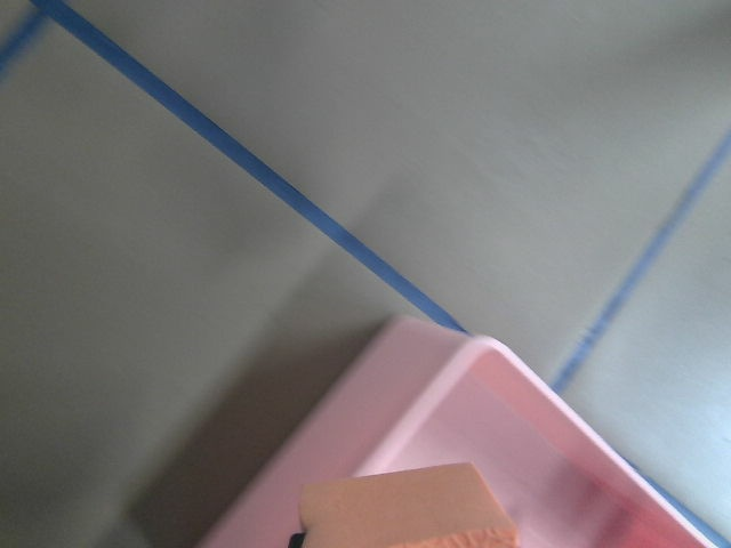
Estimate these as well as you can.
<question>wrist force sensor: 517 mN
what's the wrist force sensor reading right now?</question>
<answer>the wrist force sensor reads 517 mN.</answer>
<question>Camera distance of the spot at pixel (94, 329)?</question>
<answer>294 millimetres</answer>
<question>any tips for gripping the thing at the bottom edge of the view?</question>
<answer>hold it gently by its sides</answer>
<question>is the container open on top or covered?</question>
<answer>open on top</answer>
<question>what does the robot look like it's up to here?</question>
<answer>it seems to be moving an orange block into or out of a pink bin.</answer>
<question>For this image, determine the depth of the orange block at (411, 515).</question>
<answer>153 millimetres</answer>
